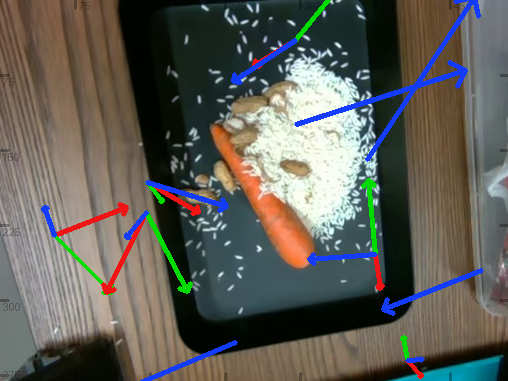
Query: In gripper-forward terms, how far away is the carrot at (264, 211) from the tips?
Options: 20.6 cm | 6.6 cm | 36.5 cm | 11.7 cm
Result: 20.6 cm
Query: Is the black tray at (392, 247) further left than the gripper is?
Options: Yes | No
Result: No
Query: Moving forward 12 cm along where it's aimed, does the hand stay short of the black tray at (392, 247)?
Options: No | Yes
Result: Yes
